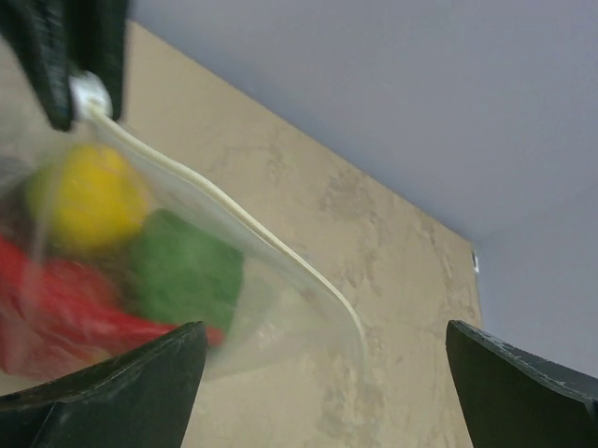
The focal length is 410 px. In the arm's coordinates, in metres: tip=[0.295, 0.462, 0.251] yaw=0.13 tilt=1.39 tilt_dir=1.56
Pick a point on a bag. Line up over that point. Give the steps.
Bag: at (94, 247)
Spot straight below the gripper: (126, 421)
Offset right in the picture ~ -0.068 m
Offset up in the picture ~ 0.072 m
Picture right, in the arm's axes = (cos(yaw), sin(yaw)) = (cos(0.13), sin(0.13)) = (0.992, 0.130)
Picture up, in the arm's axes = (-sin(yaw), cos(yaw)) = (-0.130, 0.992)
Move = offset right * picture right + offset up * picture up = -0.068 * (0.992, 0.130) + 0.072 * (-0.130, 0.992) = (-0.077, 0.063) m
New position = tip + move = (0.295, 0.462) + (-0.077, 0.063) = (0.218, 0.525) m
Length of the move = sqrt((-0.077)**2 + 0.063**2) = 0.099 m
Already lined up (within 0.02 m)? 0.099 >= 0.02, so no
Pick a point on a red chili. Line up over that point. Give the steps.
Red chili: at (17, 287)
Spot straight below the gripper: (126, 421)
Offset right in the picture ~ -0.095 m
Offset up in the picture ~ 0.041 m
Picture right, in the arm's axes = (cos(yaw), sin(yaw)) = (cos(0.13), sin(0.13)) = (0.992, 0.130)
Picture up, in the arm's axes = (-sin(yaw), cos(yaw)) = (-0.130, 0.992)
Move = offset right * picture right + offset up * picture up = -0.095 * (0.992, 0.130) + 0.041 * (-0.130, 0.992) = (-0.100, 0.028) m
New position = tip + move = (0.295, 0.462) + (-0.100, 0.028) = (0.195, 0.490) m
Length of the move = sqrt((-0.100)**2 + 0.028**2) = 0.104 m
Already lined up (within 0.02 m)? 0.104 >= 0.02, so no
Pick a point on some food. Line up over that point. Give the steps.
Food: at (86, 193)
Spot straight below the gripper: (126, 421)
Offset right in the picture ~ -0.083 m
Offset up in the picture ~ 0.097 m
Picture right, in the arm's axes = (cos(yaw), sin(yaw)) = (cos(0.13), sin(0.13)) = (0.992, 0.130)
Picture up, in the arm's axes = (-sin(yaw), cos(yaw)) = (-0.130, 0.992)
Move = offset right * picture right + offset up * picture up = -0.083 * (0.992, 0.130) + 0.097 * (-0.130, 0.992) = (-0.095, 0.085) m
New position = tip + move = (0.295, 0.462) + (-0.095, 0.085) = (0.200, 0.547) m
Length of the move = sqrt((-0.095)**2 + 0.085**2) = 0.127 m
Already lined up (within 0.02 m)? 0.127 >= 0.02, so no
